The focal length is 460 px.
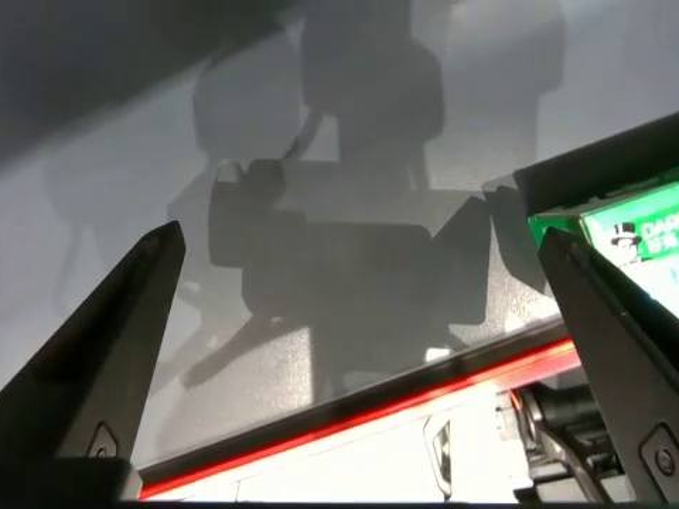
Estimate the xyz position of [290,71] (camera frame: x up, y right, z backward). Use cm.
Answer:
(6.1, -1.6, -15.6)

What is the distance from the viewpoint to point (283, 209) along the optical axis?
6.35 inches

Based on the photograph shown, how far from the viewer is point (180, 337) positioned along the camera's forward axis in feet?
0.567

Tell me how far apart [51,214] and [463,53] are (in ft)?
0.510

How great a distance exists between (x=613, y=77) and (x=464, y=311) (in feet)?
0.290

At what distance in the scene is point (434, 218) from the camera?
159 mm

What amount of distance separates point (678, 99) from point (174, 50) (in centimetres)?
16.4

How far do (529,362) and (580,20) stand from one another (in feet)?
0.364

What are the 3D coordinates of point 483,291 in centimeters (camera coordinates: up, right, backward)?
(-1.3, 5.1, -16.5)

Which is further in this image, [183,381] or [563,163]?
[183,381]

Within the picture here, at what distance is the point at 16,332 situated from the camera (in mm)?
177

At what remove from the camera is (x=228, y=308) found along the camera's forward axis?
0.169 meters

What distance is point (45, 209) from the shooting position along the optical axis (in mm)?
169

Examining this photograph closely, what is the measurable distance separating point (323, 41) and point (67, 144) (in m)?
0.099

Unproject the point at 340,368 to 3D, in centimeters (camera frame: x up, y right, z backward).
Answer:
(-4.3, 0.0, -17.2)

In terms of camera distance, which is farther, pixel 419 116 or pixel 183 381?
pixel 183 381

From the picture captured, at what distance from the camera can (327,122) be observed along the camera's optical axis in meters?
0.156

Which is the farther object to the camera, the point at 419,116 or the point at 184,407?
the point at 184,407

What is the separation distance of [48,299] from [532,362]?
179 millimetres

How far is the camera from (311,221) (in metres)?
0.161

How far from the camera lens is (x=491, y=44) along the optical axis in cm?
14.8
